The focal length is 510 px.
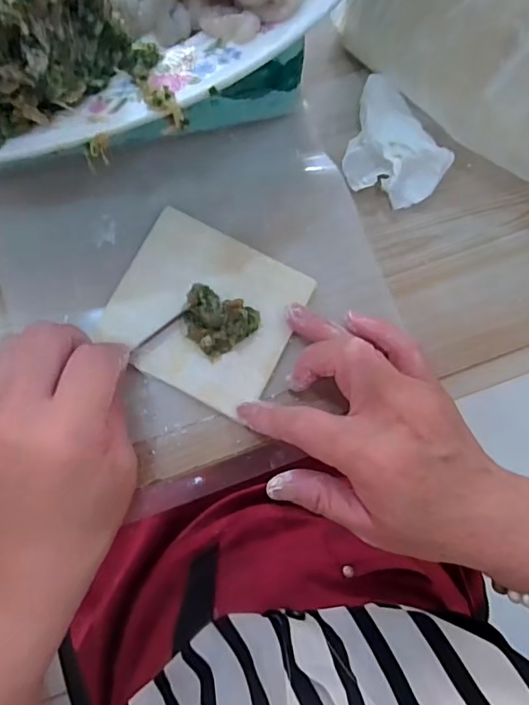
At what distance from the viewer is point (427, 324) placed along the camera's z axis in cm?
29.6

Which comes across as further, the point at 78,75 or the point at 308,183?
the point at 308,183

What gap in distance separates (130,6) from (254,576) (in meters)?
0.366

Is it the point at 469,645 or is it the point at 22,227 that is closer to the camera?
the point at 469,645

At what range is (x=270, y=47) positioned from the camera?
21.5cm

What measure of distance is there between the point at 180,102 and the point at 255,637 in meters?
0.276

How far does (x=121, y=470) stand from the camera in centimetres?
23.3

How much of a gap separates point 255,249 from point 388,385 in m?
0.113

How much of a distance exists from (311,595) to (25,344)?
258 mm

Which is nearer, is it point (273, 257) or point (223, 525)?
point (273, 257)

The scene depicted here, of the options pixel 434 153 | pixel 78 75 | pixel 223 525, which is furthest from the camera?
pixel 223 525

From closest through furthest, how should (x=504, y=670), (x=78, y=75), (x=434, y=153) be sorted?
(x=78, y=75) → (x=504, y=670) → (x=434, y=153)

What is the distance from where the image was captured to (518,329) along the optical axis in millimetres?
300

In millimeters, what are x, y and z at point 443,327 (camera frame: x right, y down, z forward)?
(104, -14, 297)

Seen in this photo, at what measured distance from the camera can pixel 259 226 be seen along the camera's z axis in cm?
30.4

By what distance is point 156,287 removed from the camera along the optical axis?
29.4cm

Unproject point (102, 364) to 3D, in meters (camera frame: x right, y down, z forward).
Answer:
(-0.074, 0.006, 0.236)

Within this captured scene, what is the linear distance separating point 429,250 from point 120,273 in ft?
0.600

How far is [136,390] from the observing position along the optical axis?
284 millimetres

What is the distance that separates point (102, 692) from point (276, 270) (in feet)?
1.256

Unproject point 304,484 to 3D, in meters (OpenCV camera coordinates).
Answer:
(0.020, 0.067, 0.259)

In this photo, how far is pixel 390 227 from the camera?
31.2 centimetres

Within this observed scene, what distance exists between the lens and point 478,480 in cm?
25.4
